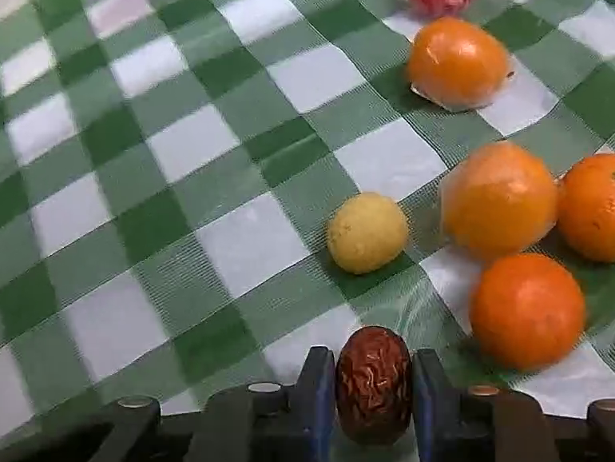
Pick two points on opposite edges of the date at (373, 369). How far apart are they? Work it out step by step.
Real size ≈ 2.9 cm
Edges: (373, 325), (373, 443)
Size in pixels = 443 - 325 = 118 px
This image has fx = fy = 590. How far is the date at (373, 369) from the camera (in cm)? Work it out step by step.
Depth = focal length * real size / size in pixels = 590 * 2.9 / 118 = 14.5 cm
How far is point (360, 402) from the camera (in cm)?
13.2
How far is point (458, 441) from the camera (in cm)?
9.5
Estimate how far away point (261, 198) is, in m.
0.225
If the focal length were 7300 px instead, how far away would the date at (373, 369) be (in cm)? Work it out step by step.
Depth = focal length * real size / size in pixels = 7300 * 2.9 / 118 = 179.4 cm
